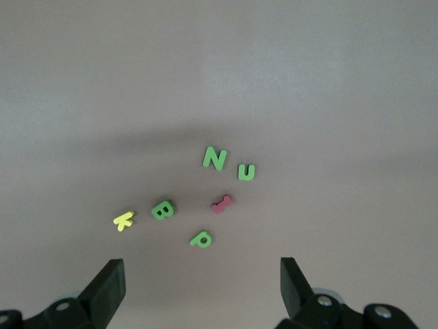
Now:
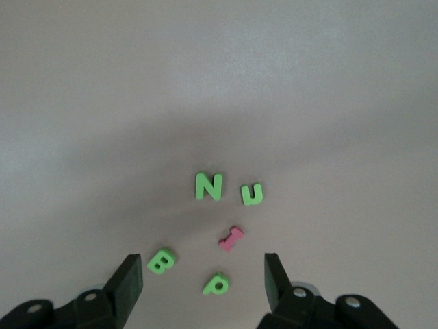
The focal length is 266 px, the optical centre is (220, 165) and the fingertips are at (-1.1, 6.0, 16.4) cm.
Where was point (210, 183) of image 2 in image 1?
[216, 156]
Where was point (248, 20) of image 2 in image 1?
[272, 41]
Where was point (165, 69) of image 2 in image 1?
[203, 62]
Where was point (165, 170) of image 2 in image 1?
[184, 138]
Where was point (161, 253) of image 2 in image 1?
[165, 203]
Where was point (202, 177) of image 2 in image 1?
[211, 150]
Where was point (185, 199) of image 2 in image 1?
[193, 164]
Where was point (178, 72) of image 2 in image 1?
[213, 67]
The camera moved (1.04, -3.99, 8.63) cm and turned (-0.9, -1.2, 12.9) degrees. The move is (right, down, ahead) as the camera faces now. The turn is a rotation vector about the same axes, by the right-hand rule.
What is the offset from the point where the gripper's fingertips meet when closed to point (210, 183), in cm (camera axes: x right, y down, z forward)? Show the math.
In image 1: (216, 156)
Lens distortion: small
Without the rotation = (216, 156) rotated by (0.9, 1.2, -12.9) degrees = (219, 152)
Shift in y = 152 - 183 = -31 px
Pixels from centre = 152 - 165 = -13 px
Depth = (focal length * move down - pixels from centre * move ahead) / shift = (266 * (-3.99) - (-13) * 8.63) / (-31) = (-1061.34 - (-112.19)) / (-31) = -949.15 / (-31) = 30.6 cm
Right of the camera = (x - centre x) * depth / focal length = (210 - 220) * 30.6 / 266 = -1.2 cm
Down from the camera = (y - centre y) * depth / focal length = (183 - 165) * 30.6 / 266 = 2.1 cm
Offset = (right, down, depth) - fingertips = (-1.2, 2.1, 30.6) - (-1.1, 6.0, 16.4) = (-0.1, -3.9, 14.2) cm
Would closing now pinch that exact spot? no
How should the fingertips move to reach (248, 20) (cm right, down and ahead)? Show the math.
In image 1: (272, 41)
Lens distortion: small
Without the rotation = (272, 41) rotated by (0.9, 1.2, -12.9) degrees = (248, 26)
Shift in y = 26 - 20 = 6 px, too small to triangulate
Depth by eye ≈ 27.1 cm
Right of the camera = (x - centre x) * depth / focal length = (248 - 220) * 27.1 / 266 = 2.9 cm
Down from the camera = (y - centre y) * depth / focal length = (20 - 165) * 27.1 / 266 = -14.8 cm
Offset = (right, down, depth) - fingertips = (2.9, -14.8, 27.1) - (-1.1, 6.0, 16.4) = (4.0, -20.8, 10.7) cm
Would closing now pinch that exact spot? no
